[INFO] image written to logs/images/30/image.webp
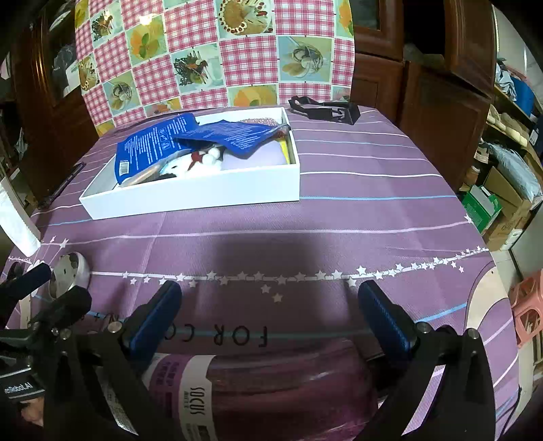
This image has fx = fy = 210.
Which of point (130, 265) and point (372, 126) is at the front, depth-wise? Point (130, 265), by the look of it.
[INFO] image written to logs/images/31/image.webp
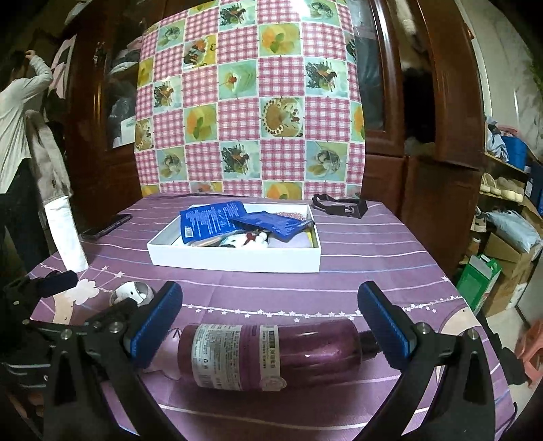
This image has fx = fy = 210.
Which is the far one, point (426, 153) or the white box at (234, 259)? Point (426, 153), I'd say.
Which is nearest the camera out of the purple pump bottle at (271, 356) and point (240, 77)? The purple pump bottle at (271, 356), I think.
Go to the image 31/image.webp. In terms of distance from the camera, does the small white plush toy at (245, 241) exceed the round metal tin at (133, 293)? Yes.
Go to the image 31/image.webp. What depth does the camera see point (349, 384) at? 12.9 cm from the camera.
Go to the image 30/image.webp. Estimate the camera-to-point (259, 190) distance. The camera is 18.6 cm from point (259, 190).
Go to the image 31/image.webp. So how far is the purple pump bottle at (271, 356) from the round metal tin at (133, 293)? Straight line: 20.0 cm.
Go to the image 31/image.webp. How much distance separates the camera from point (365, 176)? Approximately 55.8 cm.
